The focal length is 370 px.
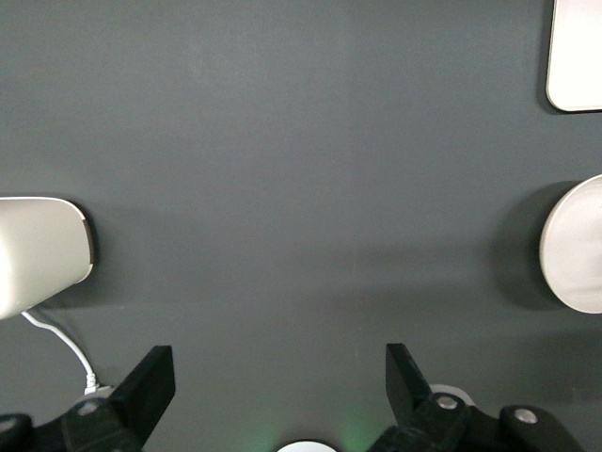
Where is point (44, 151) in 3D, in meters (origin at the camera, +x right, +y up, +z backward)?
(-0.383, 0.117, -0.534)

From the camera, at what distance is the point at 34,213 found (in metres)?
0.469

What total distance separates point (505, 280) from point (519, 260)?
3.6cm

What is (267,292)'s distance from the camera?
1.881ft

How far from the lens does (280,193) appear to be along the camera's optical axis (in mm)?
538

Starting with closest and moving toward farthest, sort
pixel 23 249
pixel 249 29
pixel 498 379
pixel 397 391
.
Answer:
pixel 397 391, pixel 23 249, pixel 249 29, pixel 498 379

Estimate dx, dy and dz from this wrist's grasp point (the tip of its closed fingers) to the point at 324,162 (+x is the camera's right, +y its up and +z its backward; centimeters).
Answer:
(3.9, 16.0, -36.2)

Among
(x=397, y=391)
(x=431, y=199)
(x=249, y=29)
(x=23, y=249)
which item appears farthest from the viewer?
(x=431, y=199)

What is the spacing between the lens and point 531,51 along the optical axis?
1.593ft

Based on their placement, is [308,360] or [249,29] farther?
[308,360]

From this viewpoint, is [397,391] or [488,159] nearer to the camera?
[397,391]

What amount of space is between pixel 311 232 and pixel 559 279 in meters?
0.375

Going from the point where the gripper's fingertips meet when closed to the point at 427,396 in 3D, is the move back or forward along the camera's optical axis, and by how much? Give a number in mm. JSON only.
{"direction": "back", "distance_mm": 52}

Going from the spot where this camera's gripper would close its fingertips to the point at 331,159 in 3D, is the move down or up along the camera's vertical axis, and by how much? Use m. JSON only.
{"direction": "up", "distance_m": 0.163}

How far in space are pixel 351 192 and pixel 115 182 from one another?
35.2 cm

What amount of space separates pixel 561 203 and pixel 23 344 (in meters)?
0.867

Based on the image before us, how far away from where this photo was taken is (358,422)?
0.622 meters

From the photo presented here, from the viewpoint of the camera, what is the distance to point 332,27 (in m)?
0.486

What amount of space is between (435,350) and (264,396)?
0.295 m

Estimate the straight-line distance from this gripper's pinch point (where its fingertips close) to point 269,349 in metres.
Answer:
0.454

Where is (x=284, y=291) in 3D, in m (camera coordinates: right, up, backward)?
(-0.030, -0.096, -0.572)

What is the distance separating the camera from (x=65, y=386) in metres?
0.623

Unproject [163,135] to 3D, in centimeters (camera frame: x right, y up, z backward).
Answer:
(-20.3, 13.7, -52.4)

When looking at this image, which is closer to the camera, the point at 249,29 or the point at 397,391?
the point at 397,391

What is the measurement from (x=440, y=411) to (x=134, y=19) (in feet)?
1.903

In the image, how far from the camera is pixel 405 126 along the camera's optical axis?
20.15 inches

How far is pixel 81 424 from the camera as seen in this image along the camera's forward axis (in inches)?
3.92
